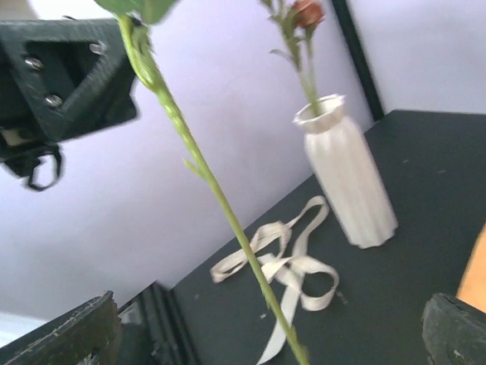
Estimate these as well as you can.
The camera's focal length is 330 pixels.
**Nudging the off-white vase sideways with fingers on its right side in the camera's view: toward the gripper or away from the gripper?
(A) toward the gripper
(B) away from the gripper**
A

**Between saying the off-white vase is on the photo's right and saying it is on the photo's left, which is the mistake, the first or the second?
(A) the first
(B) the second**
B

